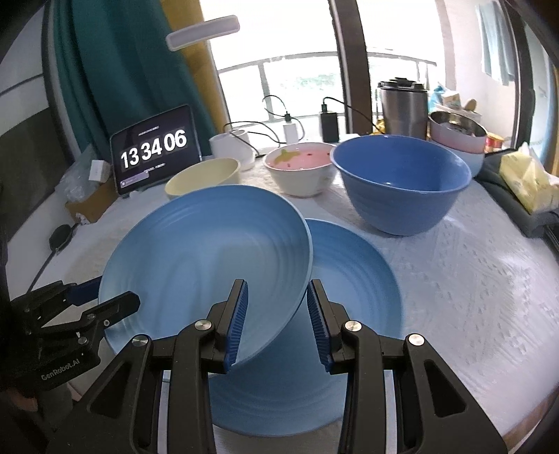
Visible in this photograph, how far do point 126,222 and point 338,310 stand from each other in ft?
1.417

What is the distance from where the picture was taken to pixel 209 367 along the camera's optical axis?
64mm

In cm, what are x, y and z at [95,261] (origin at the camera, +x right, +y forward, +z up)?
(-32.4, 28.2, -5.8)

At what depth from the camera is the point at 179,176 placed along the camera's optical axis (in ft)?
1.058

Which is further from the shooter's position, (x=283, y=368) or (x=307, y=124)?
(x=307, y=124)

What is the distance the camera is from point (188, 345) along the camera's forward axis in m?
0.065

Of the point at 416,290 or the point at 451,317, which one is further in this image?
the point at 416,290

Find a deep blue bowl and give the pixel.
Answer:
[401,185]

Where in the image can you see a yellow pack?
(527,178)

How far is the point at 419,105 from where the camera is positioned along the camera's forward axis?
242 millimetres

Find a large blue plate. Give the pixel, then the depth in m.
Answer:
(210,251), 0.197 m

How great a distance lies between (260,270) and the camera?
0.169m

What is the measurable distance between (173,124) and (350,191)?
1.516ft

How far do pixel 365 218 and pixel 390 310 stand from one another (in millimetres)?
111

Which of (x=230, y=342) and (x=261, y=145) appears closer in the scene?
(x=230, y=342)

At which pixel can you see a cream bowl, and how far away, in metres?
(203,174), 0.344 metres

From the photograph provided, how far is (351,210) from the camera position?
0.277 m

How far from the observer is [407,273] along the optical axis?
181 mm

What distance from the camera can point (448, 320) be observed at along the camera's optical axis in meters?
0.130

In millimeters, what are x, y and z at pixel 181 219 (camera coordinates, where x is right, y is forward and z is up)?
(-102, 216, 10)

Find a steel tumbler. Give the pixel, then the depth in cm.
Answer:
(404, 104), 25.2 cm

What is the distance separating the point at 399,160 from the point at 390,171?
2.3 centimetres
